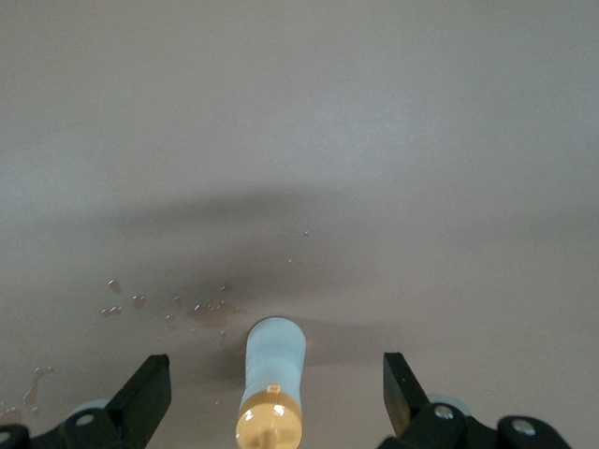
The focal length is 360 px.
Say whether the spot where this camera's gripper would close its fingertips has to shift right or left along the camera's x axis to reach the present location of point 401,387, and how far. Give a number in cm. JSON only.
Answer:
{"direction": "right", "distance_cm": 4.4}

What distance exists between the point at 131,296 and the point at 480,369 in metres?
0.447

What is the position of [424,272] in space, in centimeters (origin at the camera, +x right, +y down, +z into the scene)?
(15.0, 5.7, 44.1)

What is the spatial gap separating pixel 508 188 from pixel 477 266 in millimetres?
100

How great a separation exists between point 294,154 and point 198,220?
0.134 m

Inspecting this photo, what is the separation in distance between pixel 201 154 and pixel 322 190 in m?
0.144

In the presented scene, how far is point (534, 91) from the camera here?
1.359 ft

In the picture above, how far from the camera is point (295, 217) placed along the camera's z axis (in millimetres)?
426

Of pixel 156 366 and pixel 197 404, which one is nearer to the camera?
pixel 156 366

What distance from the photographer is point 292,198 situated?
42.3cm

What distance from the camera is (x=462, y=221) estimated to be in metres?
0.433

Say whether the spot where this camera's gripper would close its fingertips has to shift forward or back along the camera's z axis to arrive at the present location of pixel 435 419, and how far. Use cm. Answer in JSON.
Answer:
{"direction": "back", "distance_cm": 6.3}

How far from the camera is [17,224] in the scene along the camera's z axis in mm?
415

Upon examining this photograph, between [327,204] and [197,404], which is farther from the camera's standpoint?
[197,404]

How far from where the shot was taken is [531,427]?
94mm

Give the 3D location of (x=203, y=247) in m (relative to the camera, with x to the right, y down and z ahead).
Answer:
(-0.115, 0.025, 0.427)

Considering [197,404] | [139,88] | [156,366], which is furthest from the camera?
[197,404]

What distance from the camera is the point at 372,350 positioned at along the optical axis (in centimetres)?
45.3

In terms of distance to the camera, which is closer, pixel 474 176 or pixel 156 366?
pixel 156 366

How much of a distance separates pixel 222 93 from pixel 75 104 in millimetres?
164

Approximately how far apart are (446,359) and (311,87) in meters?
0.374

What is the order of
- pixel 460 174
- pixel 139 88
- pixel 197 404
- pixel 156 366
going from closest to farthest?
1. pixel 156 366
2. pixel 139 88
3. pixel 460 174
4. pixel 197 404

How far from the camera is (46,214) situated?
0.414 m

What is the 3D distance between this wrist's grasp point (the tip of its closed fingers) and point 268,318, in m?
0.279

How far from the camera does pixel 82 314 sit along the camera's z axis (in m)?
0.433

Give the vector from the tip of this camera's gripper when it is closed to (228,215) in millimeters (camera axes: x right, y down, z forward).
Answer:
(-74, -72, 259)

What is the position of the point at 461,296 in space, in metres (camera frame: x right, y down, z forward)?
(0.199, 0.088, 0.447)
